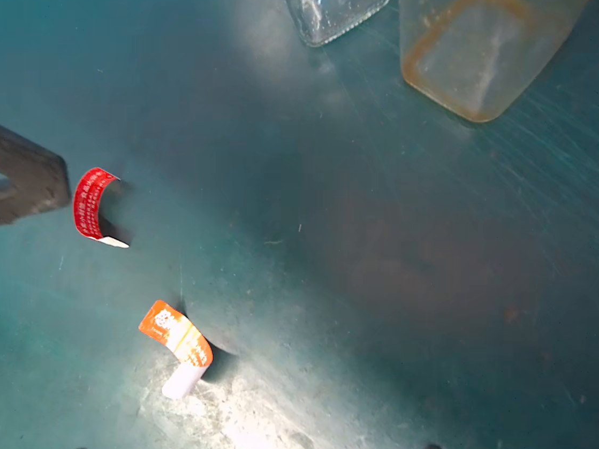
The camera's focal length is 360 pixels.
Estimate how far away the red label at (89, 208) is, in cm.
23.5
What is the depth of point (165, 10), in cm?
26.3
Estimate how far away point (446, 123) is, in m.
0.176
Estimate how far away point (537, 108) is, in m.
0.162
